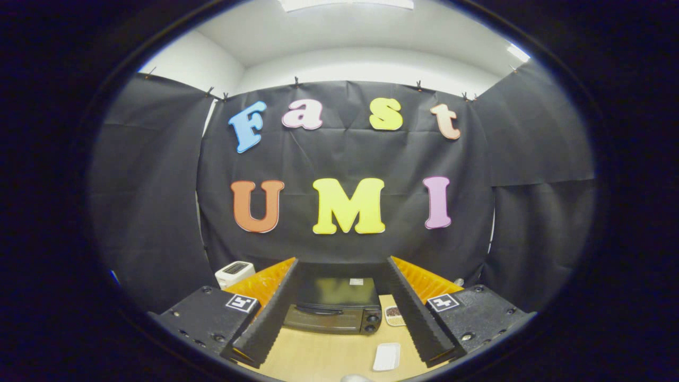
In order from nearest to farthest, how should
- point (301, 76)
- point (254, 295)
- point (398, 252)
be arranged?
1. point (254, 295)
2. point (398, 252)
3. point (301, 76)

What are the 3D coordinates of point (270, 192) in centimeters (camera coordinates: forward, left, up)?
(81.6, 37.8, 0.8)

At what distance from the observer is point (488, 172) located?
0.772m

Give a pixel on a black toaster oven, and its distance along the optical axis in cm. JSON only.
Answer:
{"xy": [332, 310], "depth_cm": 37.1}

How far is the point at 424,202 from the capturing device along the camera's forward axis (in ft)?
2.600

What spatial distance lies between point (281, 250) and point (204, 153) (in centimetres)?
87.3

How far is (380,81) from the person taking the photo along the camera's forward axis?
0.868m

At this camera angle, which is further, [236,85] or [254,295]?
[236,85]

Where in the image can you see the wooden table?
(323, 356)

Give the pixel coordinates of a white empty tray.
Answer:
(386, 356)

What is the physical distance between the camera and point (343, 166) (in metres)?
0.840

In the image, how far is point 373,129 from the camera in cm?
84.7

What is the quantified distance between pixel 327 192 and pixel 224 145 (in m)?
0.750

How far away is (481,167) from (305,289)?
3.805 feet

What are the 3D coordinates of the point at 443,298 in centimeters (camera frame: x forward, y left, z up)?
(6.3, -5.4, -6.6)

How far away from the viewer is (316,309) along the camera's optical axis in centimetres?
37.6

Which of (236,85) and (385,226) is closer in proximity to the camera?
(385,226)

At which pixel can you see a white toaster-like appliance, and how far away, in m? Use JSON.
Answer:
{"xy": [234, 273], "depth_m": 0.561}

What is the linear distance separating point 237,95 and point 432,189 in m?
1.471

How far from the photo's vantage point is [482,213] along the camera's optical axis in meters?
0.758

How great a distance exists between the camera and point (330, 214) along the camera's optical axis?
81.4cm
